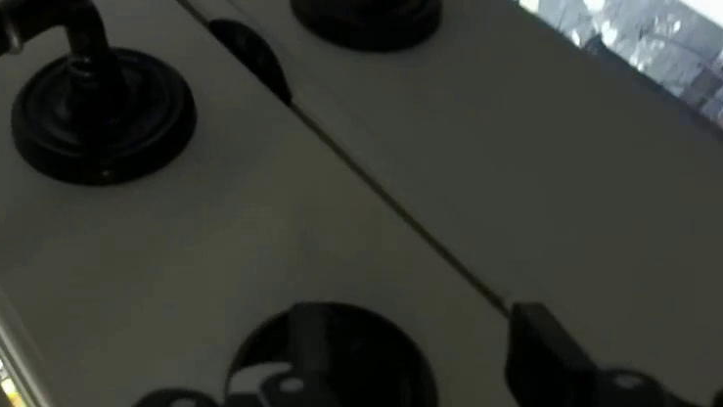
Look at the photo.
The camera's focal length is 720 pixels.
The spot at pixel (453, 280) lies at roughly 10.0 inches from the camera.
The camera sees the spot at pixel (428, 74) at a depth of 12.7 inches.
The spot at pixel (311, 74) has a depth from the camera of 12.4 inches.
From where the picture was taken, the spot at pixel (625, 391) is about 4.9 inches away.
The camera's distance to the spot at pixel (659, 185) comes out to 11.6 inches.
Seen from the camera, the spot at pixel (510, 212) lies at a depth of 10.9 inches.
